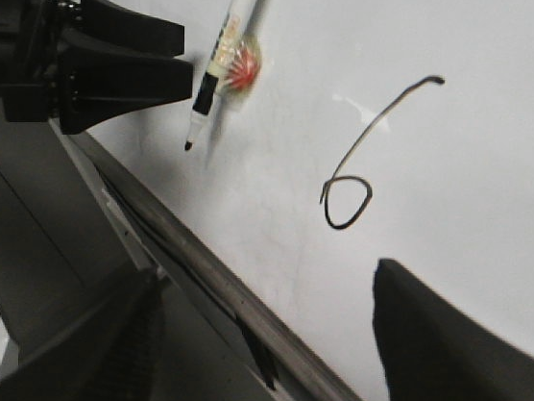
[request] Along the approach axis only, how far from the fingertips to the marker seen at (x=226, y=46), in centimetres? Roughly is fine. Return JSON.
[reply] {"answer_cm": 23}
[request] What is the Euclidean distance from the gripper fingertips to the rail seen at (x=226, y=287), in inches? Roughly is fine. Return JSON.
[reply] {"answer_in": 9}
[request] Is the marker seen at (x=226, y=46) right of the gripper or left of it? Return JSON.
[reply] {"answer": "left"}
